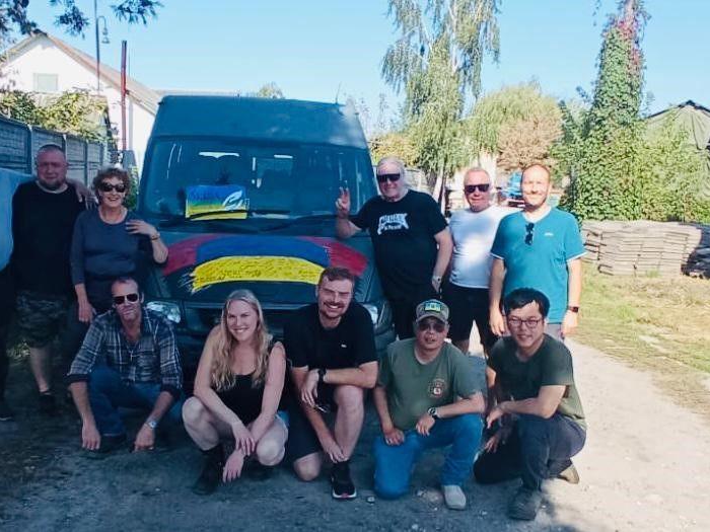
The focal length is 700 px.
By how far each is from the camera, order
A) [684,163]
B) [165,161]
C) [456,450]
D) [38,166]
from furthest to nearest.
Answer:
[684,163], [165,161], [38,166], [456,450]

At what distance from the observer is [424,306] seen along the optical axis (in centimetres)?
392

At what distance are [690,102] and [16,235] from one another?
98.1ft

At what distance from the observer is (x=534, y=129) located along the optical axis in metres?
37.2

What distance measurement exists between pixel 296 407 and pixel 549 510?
1.53 metres

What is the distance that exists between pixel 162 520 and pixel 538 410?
205cm

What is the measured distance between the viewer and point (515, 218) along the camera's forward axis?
14.6 ft

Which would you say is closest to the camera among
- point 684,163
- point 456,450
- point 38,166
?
point 456,450

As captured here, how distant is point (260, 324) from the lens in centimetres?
389

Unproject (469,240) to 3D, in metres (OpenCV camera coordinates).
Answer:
(0.80, -0.18, 4.90)

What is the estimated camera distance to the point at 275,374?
12.8ft

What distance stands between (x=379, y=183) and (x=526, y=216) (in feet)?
3.43

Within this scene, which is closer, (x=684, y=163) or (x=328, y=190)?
(x=328, y=190)

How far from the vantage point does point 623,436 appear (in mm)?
5092

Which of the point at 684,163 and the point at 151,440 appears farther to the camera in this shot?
the point at 684,163

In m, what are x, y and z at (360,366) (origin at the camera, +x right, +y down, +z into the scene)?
(0.03, 0.57, 4.00)

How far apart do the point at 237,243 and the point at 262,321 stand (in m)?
0.96

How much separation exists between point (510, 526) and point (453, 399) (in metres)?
0.74

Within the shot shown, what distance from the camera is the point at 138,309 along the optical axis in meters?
4.20

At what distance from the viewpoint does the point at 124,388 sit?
431 centimetres

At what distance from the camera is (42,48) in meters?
37.2

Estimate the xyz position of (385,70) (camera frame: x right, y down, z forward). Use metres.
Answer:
(1.35, -8.53, 30.61)

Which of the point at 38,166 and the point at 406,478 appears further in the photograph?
the point at 38,166
